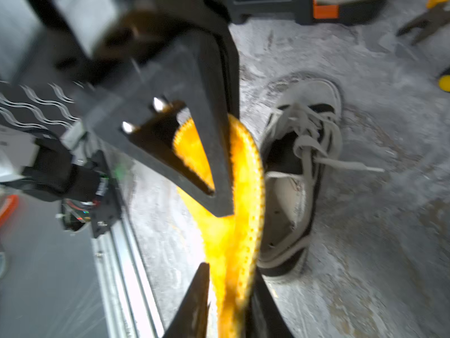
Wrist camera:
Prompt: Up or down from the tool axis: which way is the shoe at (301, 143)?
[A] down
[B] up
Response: [B]

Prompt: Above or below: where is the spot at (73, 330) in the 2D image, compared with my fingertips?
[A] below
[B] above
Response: [A]

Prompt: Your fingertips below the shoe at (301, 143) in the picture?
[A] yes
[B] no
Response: [A]

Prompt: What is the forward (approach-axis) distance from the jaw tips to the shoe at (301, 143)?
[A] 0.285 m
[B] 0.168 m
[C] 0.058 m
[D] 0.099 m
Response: [D]

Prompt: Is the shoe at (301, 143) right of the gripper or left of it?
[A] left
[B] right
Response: [B]

